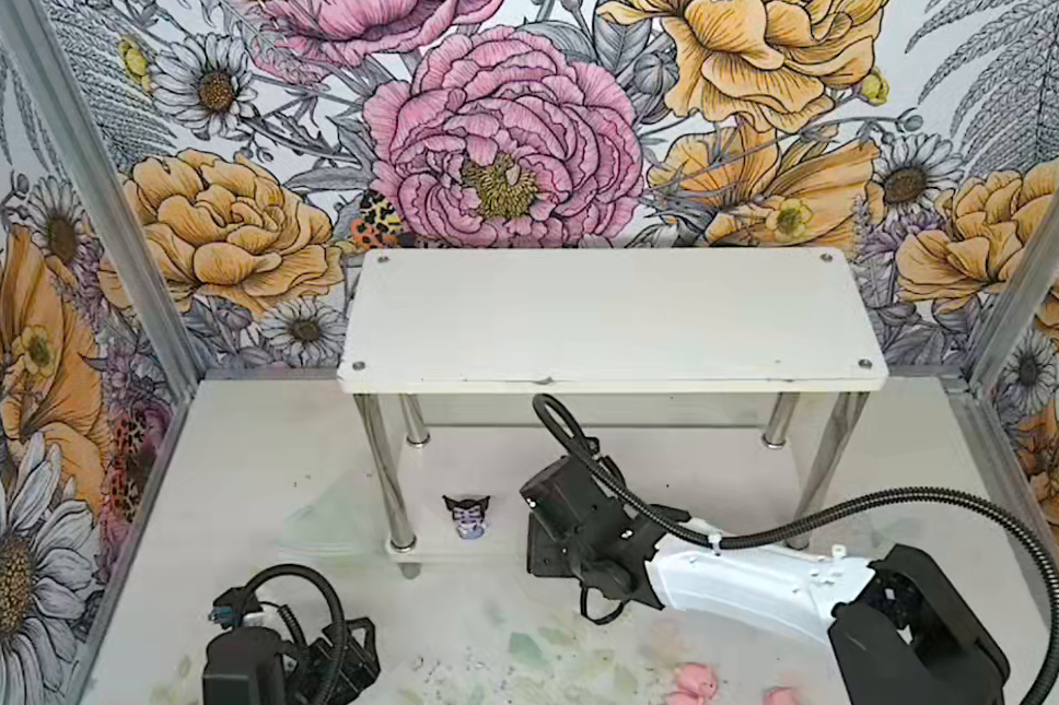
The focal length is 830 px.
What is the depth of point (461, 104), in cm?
95.5
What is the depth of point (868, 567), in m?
0.561
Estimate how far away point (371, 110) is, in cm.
95.7
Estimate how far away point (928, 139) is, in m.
0.997
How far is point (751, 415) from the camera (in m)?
1.188
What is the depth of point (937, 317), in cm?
121.2
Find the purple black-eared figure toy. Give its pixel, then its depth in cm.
(468, 518), 93.0 cm
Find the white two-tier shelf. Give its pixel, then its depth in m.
(415, 327), 0.796 m
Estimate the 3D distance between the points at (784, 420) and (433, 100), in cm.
56.7
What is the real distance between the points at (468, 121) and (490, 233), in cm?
15.0
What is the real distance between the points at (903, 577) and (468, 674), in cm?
53.1
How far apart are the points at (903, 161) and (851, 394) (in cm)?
41.5
